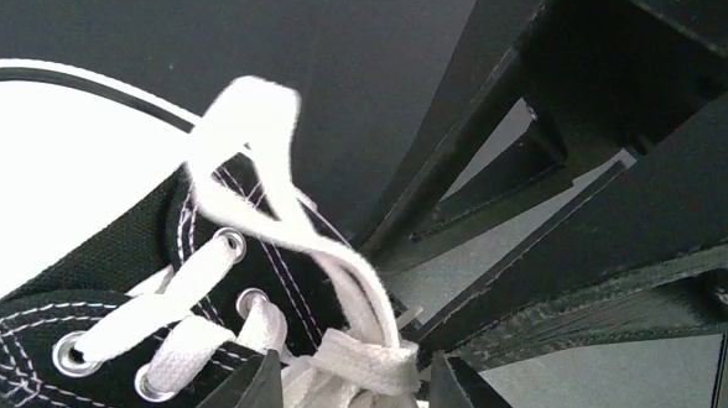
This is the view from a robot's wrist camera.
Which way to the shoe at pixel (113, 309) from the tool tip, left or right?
It's left for the shoe at pixel (113, 309).

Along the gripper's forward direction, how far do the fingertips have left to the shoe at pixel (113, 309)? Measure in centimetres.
Around 1.0 cm forward.

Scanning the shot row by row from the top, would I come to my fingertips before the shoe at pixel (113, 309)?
No.

